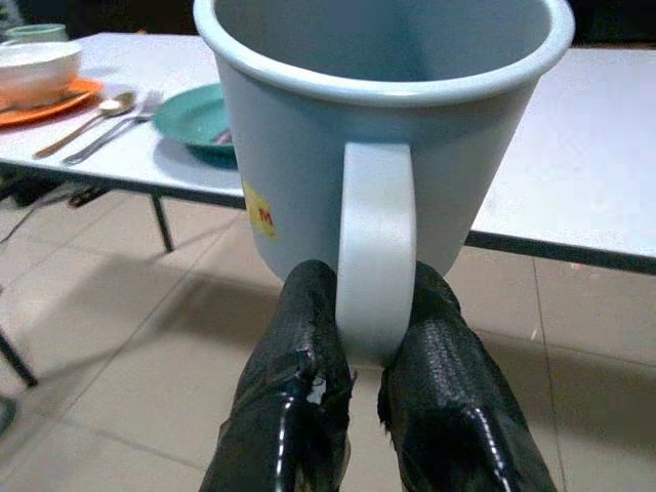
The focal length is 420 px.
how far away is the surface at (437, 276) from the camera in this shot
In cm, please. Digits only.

8.2

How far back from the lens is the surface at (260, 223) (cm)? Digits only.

12.1

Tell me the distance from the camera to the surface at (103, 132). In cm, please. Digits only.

46.8

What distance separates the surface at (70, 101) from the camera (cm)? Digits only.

54.2

